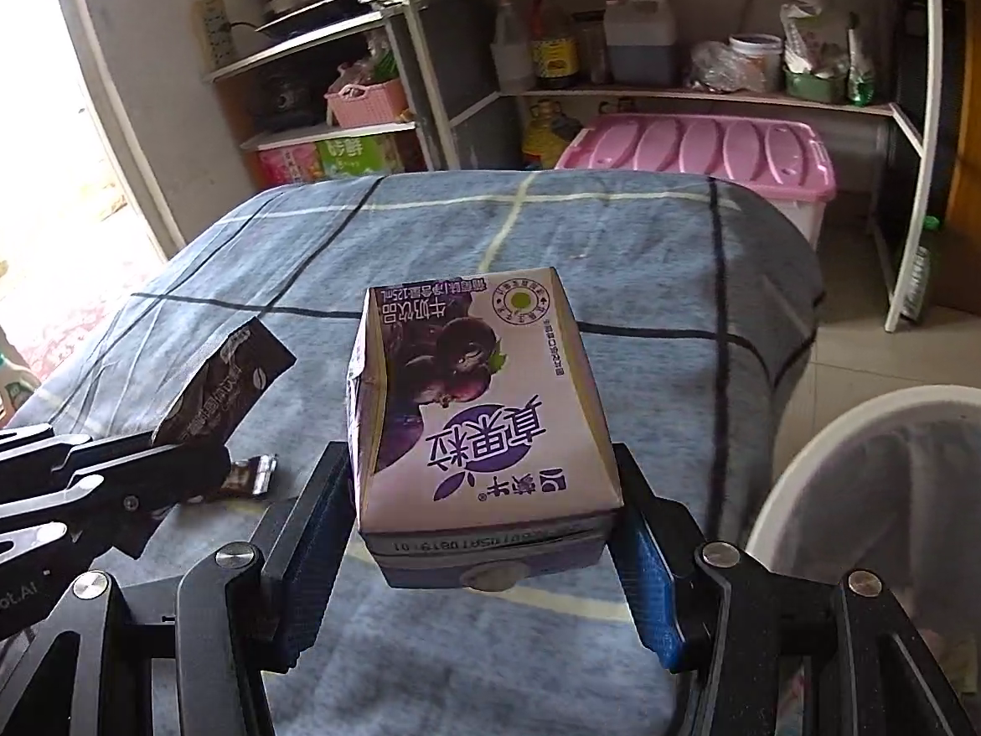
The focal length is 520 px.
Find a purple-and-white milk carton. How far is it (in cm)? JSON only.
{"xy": [487, 480], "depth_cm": 9.3}
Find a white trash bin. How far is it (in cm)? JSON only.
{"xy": [892, 484], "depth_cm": 20.2}
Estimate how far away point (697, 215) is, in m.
0.346
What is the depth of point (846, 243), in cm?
104.3
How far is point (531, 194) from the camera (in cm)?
42.6
